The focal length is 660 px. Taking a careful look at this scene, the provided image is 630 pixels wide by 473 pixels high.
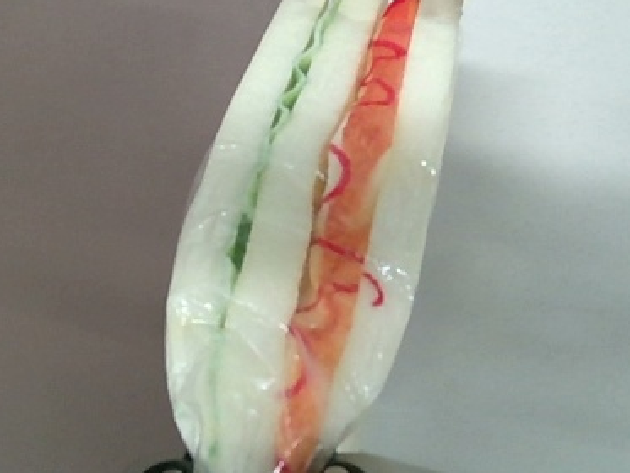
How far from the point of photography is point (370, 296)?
13.0 cm

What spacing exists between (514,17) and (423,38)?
123 mm

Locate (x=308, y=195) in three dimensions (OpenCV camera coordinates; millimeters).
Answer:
(-1, -9, 136)

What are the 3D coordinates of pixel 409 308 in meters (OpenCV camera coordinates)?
(0.019, 0.014, 0.132)

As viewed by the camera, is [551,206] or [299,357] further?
[551,206]

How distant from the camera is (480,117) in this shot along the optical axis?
0.272 metres

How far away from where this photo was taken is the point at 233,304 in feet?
0.417

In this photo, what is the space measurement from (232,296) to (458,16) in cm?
9.1

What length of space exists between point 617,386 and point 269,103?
0.231 metres

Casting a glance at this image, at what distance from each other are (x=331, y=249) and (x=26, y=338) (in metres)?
0.259

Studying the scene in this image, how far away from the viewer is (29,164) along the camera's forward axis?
31.0 cm

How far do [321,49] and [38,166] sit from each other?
0.203 metres

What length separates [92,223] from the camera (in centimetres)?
31.4

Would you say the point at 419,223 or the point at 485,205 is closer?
the point at 419,223

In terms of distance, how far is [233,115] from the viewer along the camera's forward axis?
0.489 ft

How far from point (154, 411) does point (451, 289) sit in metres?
0.164

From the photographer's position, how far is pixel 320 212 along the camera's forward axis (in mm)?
136

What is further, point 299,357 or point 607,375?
point 607,375

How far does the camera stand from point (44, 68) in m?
0.296

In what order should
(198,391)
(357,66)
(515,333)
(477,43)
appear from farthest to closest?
(515,333), (477,43), (357,66), (198,391)

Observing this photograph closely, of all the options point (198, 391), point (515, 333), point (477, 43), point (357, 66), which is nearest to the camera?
point (198, 391)

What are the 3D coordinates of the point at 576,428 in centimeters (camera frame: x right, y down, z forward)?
(12.2, 8.9, 30.6)

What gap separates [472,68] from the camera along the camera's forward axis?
267mm
